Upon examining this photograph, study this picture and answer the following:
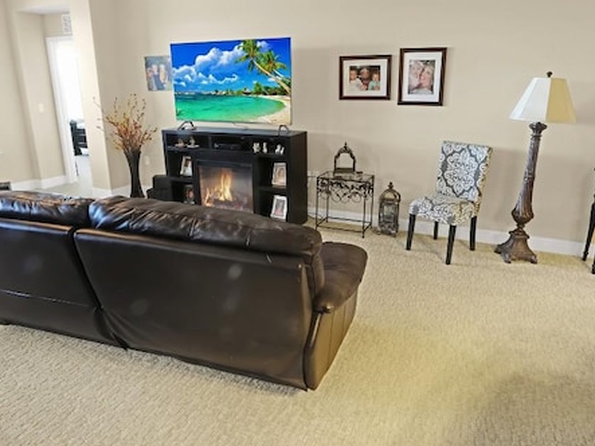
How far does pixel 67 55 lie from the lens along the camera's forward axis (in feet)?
18.5

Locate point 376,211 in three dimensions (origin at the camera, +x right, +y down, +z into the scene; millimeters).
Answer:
(814, -121, 4265)

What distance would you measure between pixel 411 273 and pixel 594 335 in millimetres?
1205

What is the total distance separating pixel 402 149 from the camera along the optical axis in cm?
395

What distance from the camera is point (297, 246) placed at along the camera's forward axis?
1.50 m

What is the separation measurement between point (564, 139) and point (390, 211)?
1.56 meters

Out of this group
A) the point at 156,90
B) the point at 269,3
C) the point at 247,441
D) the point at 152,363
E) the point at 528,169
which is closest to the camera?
the point at 247,441

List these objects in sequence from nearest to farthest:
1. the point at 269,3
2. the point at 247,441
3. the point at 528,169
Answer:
1. the point at 247,441
2. the point at 528,169
3. the point at 269,3

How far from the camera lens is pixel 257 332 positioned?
5.79 ft

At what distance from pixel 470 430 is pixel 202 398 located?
1.18 metres

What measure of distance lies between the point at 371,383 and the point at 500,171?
248 cm

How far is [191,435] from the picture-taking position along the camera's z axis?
1777 millimetres

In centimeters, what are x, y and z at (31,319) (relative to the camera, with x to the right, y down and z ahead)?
(-144, 52, 233)

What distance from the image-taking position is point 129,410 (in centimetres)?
192

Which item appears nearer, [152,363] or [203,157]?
[152,363]

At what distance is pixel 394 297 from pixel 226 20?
3322 mm

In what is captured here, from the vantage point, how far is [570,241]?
3575mm

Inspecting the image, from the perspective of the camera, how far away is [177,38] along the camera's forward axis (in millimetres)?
4641

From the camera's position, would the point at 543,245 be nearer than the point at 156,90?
Yes

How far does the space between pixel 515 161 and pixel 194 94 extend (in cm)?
323

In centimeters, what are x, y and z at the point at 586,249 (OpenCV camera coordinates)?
(236, 21, 338)

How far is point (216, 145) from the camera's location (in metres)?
4.27

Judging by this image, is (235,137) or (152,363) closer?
(152,363)
